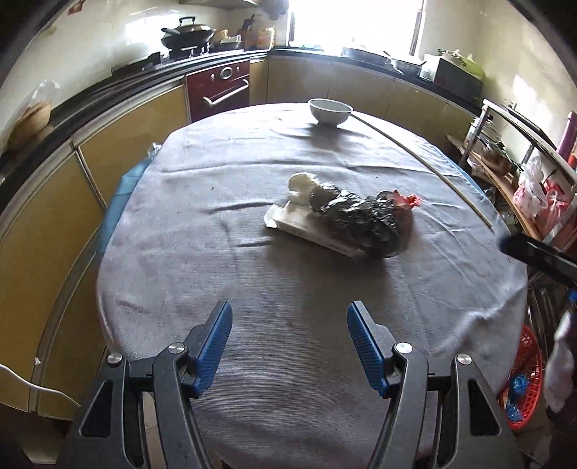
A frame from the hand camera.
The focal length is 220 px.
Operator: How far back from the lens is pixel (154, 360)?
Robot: Around 6.5 cm.
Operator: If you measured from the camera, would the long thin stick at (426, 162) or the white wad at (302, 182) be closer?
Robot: The white wad.
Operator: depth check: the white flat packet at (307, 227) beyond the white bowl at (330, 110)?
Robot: No.
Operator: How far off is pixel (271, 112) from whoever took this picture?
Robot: Around 55.3 cm.
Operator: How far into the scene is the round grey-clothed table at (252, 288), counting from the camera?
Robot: Around 22.9 cm.
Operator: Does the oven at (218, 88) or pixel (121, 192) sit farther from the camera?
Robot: The oven at (218, 88).
